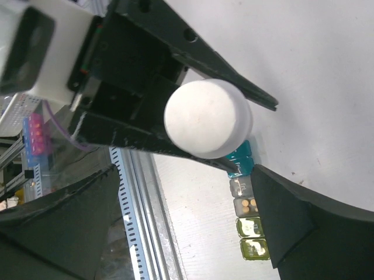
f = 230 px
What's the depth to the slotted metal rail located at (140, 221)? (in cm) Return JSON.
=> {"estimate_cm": 46.7}
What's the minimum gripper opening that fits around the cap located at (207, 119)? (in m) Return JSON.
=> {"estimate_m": 0.049}
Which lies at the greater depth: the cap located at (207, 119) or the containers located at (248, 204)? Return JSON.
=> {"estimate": "containers"}
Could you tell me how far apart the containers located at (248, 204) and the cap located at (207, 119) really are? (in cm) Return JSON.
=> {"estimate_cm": 24.6}
